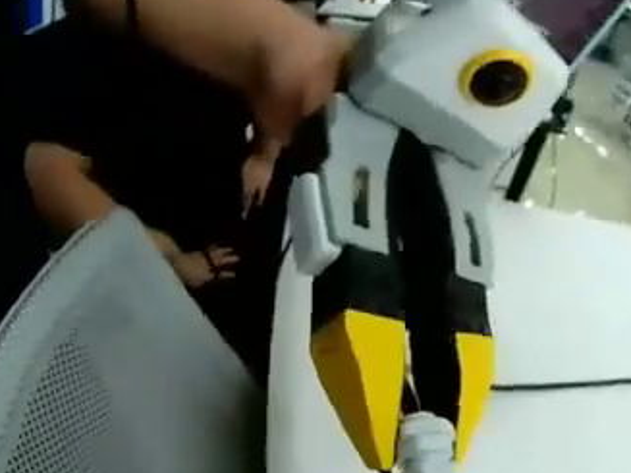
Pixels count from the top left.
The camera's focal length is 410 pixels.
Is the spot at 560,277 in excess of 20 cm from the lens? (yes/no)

Yes

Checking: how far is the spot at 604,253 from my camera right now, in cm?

49.5 cm

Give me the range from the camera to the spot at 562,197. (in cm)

214.8 cm

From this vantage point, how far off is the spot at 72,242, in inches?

8.5 in

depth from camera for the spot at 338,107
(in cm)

14.3 cm

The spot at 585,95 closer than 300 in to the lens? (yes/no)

Yes

